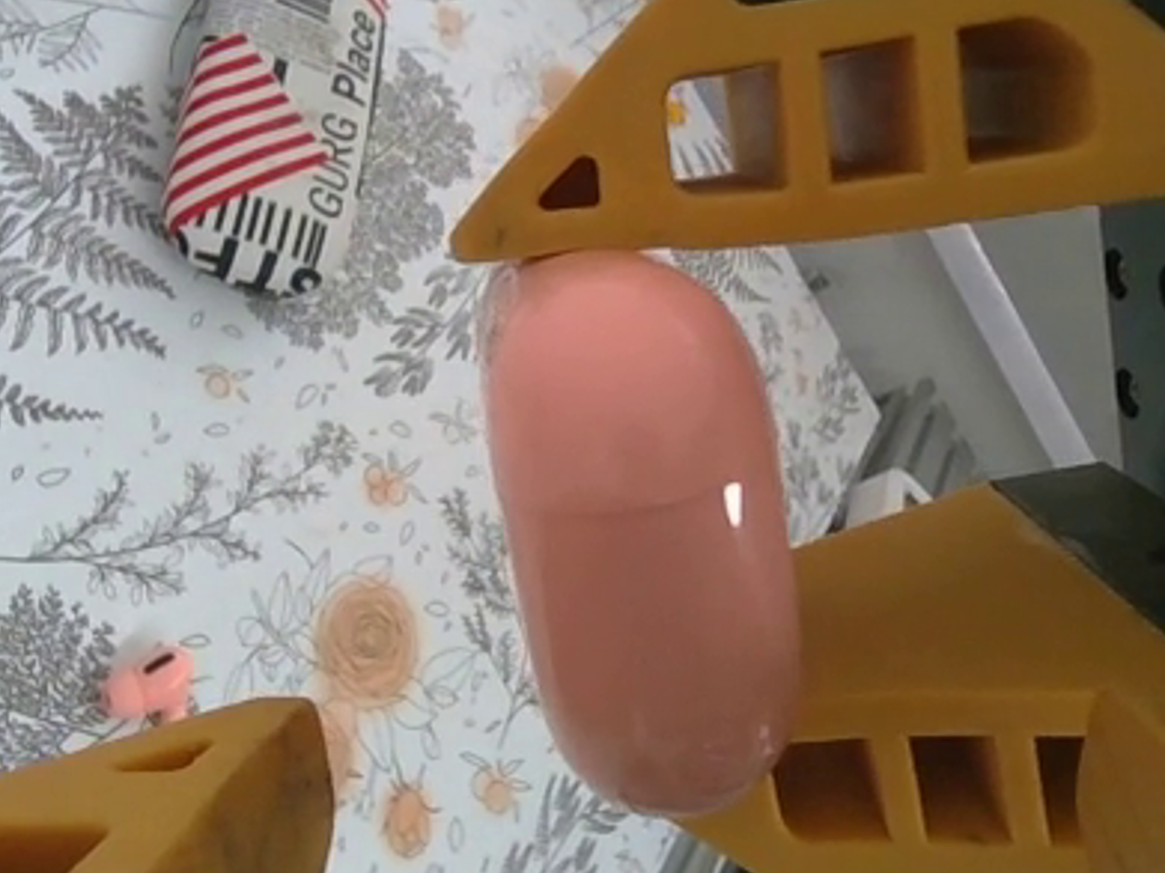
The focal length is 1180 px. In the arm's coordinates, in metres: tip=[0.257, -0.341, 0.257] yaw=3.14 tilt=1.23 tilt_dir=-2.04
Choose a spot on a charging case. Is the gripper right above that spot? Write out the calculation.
Charging case: at (636, 519)
Spot straight below the gripper: (705, 750)
Gap right in the image ≈ -0.020 m
Gap up in the image ≈ 0.011 m
Image right, in the arm's axes = (cos(yaw), sin(yaw)) = (cos(3.14), sin(3.14)) = (-1.000, 0.002)
Image up, in the arm's axes = (-sin(yaw), cos(yaw)) = (-0.002, -1.000)
Move = gap right · image right + gap up · image up = -0.020 · (-1.000, 0.002) + 0.011 · (-0.002, -1.000) = (0.020, -0.011) m
Target = tip + move = (0.257, -0.341) + (0.020, -0.011) = (0.277, -0.352) m
Distance to move = √(0.020² + (-0.011)²) = 0.023 m
Lined up (within 0.02 m)? 0.023 ≥ 0.02, so no
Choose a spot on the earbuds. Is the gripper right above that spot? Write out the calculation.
Earbuds: at (144, 680)
Spot straight below the gripper: (705, 750)
Gap right in the image ≈ 0.067 m, ignoring height (the point only appears left of the landing spot because of the viewpoint)
Gap up in the image ≈ 0.060 m
Image right, in the arm's axes = (cos(yaw), sin(yaw)) = (cos(3.14), sin(3.14)) = (-1.000, 0.002)
Image up, in the arm's axes = (-sin(yaw), cos(yaw)) = (-0.002, -1.000)
Move = gap right · image right + gap up · image up = 0.067 · (-1.000, 0.002) + 0.060 · (-0.002, -1.000) = (-0.067, -0.060) m
Target = tip + move = (0.257, -0.341) + (-0.067, -0.060) = (0.190, -0.401) m
Distance to move = √((-0.067)² + (-0.060)²) = 0.090 m
Lined up (within 0.02 m)? 0.090 ≥ 0.02, so no
